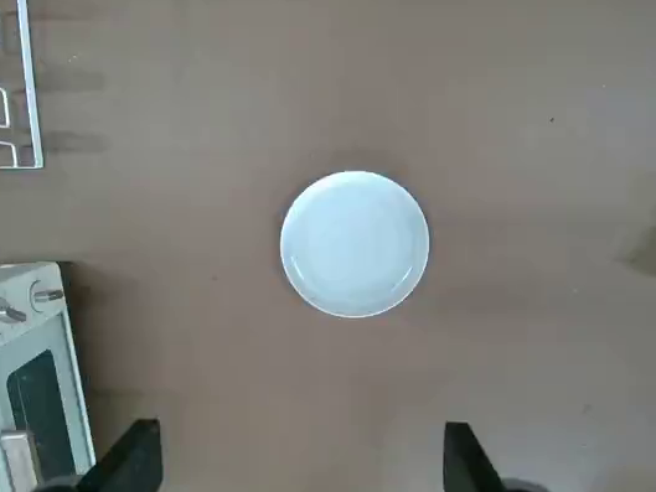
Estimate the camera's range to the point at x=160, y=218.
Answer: 61.3 centimetres
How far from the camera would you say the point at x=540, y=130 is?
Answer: 59.4 centimetres
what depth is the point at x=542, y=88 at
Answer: 58.6 centimetres
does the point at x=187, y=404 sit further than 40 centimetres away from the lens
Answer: yep
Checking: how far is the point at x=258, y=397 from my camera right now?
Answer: 65.1 centimetres
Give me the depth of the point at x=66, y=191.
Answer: 60.8 centimetres
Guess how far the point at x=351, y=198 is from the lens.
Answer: 59.8 centimetres
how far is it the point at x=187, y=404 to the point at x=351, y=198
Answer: 36.0 centimetres
